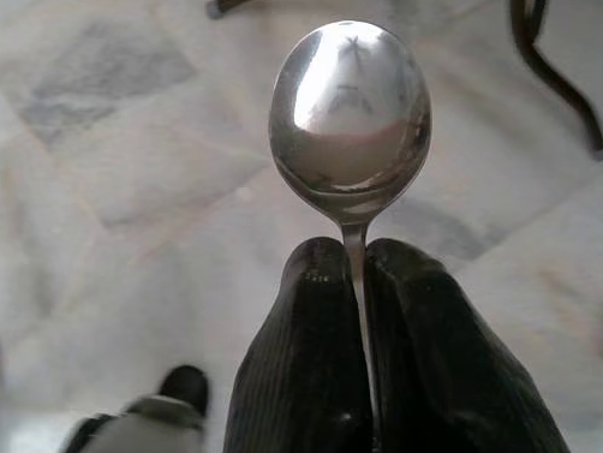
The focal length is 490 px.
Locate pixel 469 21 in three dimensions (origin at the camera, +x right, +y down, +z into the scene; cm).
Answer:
(29.3, -36.1, 87.1)

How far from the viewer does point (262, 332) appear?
0.233 ft

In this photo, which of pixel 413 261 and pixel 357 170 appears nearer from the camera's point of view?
pixel 413 261

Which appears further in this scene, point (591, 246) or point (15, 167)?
point (591, 246)

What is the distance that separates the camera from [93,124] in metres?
0.696

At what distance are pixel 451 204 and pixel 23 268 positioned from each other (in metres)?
0.629

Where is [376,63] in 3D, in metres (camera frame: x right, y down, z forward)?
(0.017, -0.037, 0.110)

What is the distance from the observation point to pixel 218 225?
2.214ft

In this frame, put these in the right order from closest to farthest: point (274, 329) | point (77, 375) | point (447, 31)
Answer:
point (274, 329) < point (77, 375) < point (447, 31)

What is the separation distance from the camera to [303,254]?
86mm

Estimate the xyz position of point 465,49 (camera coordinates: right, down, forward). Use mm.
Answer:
(284, -307, 861)

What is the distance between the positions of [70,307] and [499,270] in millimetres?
619

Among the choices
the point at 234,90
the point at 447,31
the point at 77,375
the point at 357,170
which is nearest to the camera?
the point at 357,170

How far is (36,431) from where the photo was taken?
23.22 inches

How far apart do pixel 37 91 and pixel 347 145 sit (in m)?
0.737

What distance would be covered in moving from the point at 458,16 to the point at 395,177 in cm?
87.7

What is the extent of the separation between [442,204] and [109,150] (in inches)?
19.89

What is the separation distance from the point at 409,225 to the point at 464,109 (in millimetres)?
251

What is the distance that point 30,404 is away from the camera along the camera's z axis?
59.7 cm

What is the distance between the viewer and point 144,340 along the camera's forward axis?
24.73 inches

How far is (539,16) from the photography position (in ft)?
2.332

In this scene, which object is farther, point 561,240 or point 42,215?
point 561,240

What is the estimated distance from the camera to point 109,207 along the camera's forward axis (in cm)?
66.7
